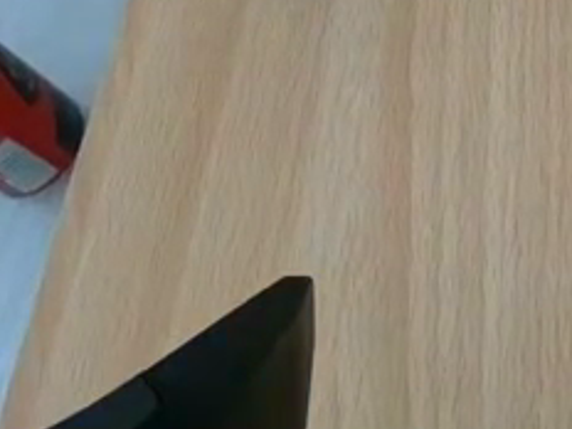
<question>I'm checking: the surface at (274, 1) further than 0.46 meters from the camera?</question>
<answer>Nope.</answer>
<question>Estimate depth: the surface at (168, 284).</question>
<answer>22 centimeters.</answer>
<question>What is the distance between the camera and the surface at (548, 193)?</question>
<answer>18 centimeters.</answer>
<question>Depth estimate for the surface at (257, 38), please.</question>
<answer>24 centimeters.</answer>
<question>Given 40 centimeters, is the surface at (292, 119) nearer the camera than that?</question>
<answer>Yep.</answer>
